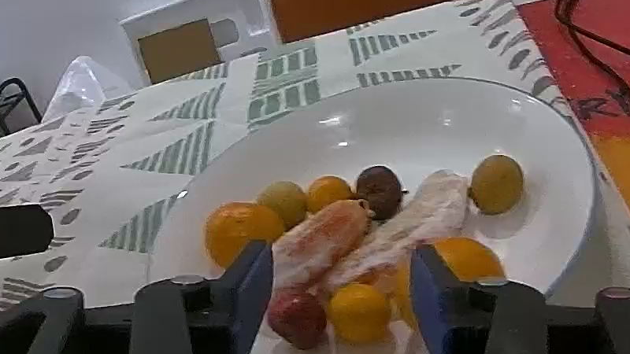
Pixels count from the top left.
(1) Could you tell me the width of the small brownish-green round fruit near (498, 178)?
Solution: 1.0 inches.
